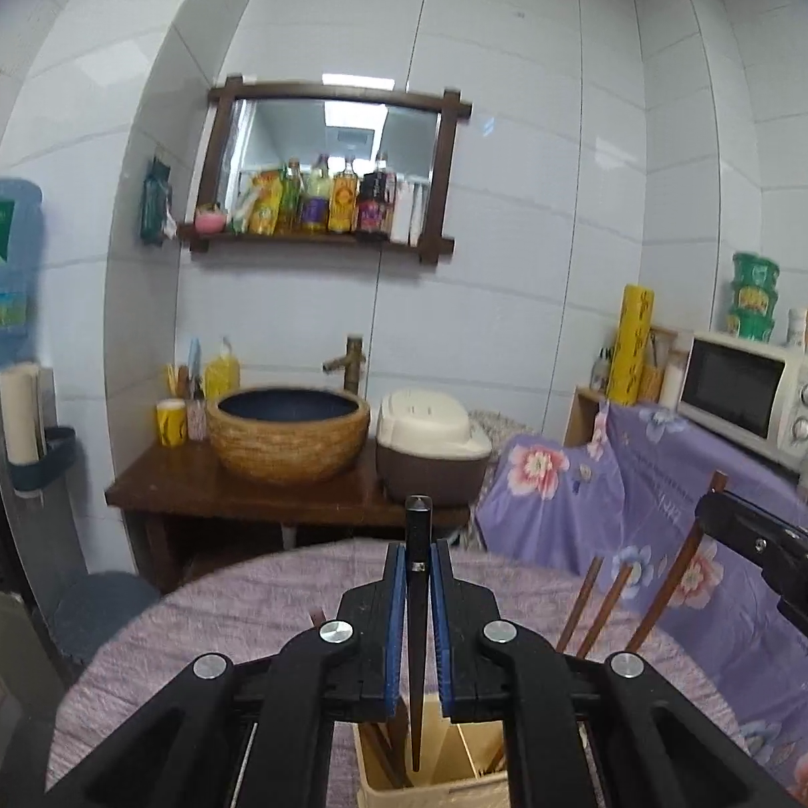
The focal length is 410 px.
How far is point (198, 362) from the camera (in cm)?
104.0
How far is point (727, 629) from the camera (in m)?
0.568
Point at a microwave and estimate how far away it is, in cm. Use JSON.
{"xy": [768, 399], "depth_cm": 65.5}
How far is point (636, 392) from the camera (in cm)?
110.0
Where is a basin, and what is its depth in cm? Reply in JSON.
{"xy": [285, 436], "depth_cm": 75.1}
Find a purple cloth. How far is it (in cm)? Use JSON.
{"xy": [619, 499], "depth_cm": 94.0}
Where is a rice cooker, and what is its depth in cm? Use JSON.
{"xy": [430, 450], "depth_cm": 74.7}
